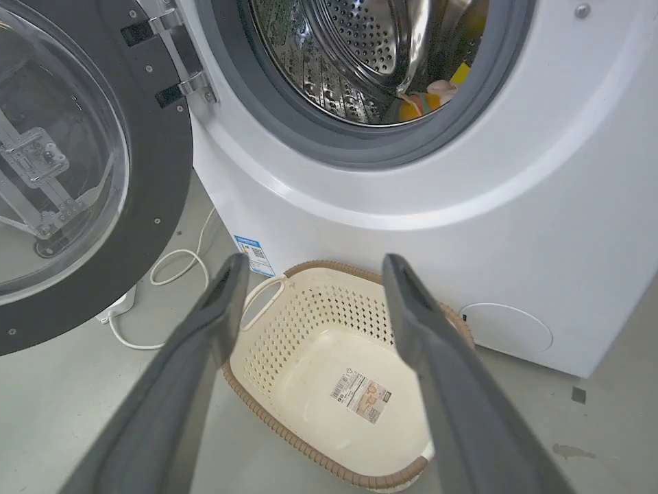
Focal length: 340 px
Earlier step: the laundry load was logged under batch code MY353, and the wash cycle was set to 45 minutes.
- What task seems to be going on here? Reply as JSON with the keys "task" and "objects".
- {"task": "moving laundry between the washing machine and the basket", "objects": ["washing machine", "basket", "colourful items in the drum"]}
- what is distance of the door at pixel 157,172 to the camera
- Around 0.423 m.
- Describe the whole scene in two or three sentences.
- A white front-loading washing machine stands on a grey floor with its round door swung open to the left, and a few colourful items are visible in the metal drum. A cream plastic basket with a brown woven-look rim sits on the floor in front of it. A white cable lies on the floor to the left, and two dark gripper fingers reach in from the bottom of the view.
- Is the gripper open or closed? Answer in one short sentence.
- The gripper is open.
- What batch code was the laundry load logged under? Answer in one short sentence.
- The load was logged under batch code MY353.
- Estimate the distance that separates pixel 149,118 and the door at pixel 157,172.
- 0.067 m
